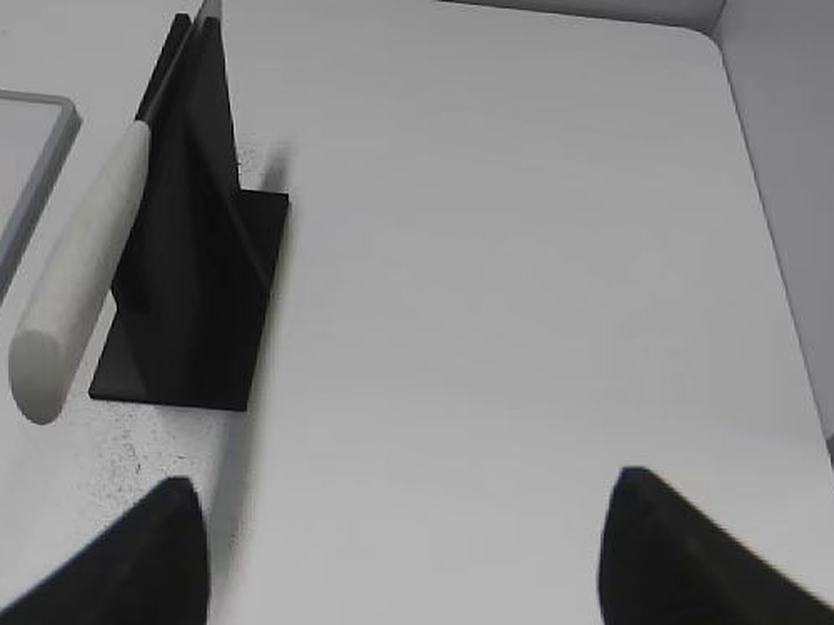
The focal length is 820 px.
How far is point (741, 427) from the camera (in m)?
0.442
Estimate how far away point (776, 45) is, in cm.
55.3
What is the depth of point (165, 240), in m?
0.352
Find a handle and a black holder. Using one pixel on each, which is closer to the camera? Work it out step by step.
Handle: at (54, 332), depth ≈ 25.6 cm
Black holder: at (194, 275), depth ≈ 40.4 cm
Comparison: 25.6 < 40.4
Answer: handle
